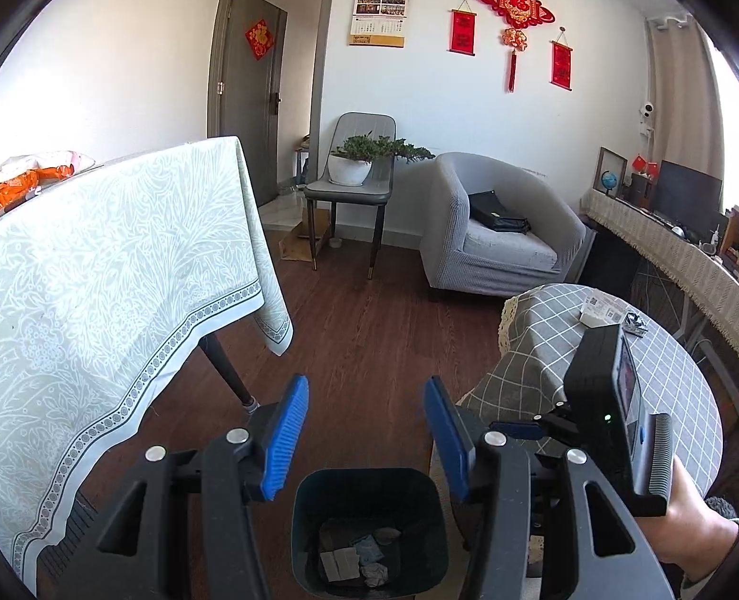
Prompt: Give me the range from the camera to the grey armchair at (x=509, y=249).
A: 1.927 m
B: 0.653 m
C: 1.122 m
D: 0.381 m
Response: C: 1.122 m

Prompt: What depth does the camera see the grey checked cloth at (x=548, y=352) at?
A: 0.318 m
B: 0.146 m
C: 0.031 m
D: 0.067 m
Response: A: 0.318 m

Prompt: Which of the point at (x=417, y=230) and the potted plant at (x=352, y=167) is the camera farther from?
A: the potted plant at (x=352, y=167)
B: the point at (x=417, y=230)
Response: B: the point at (x=417, y=230)

Prompt: Depth-wise, which is further back, the white paper packet at (x=599, y=310) or the point at (x=136, y=359)?
A: the white paper packet at (x=599, y=310)
B: the point at (x=136, y=359)
Response: A: the white paper packet at (x=599, y=310)

Prompt: Now determine: the point at (x=578, y=404) or the point at (x=536, y=393), which is farther from the camera?
A: the point at (x=536, y=393)
B: the point at (x=578, y=404)
Response: A: the point at (x=536, y=393)

Prompt: what depth is the point at (x=407, y=485) at
A: 0.851 m
B: 0.433 m
Response: B: 0.433 m

Prompt: i need the depth for the point at (x=544, y=220)
A: 1.223 m
B: 0.805 m
Response: A: 1.223 m

Prompt: How far do you reckon the grey checked cloth at (x=548, y=352) is from the white paper packet at (x=599, y=310)?
A: 0.097 m
B: 0.303 m
C: 0.172 m
Response: C: 0.172 m

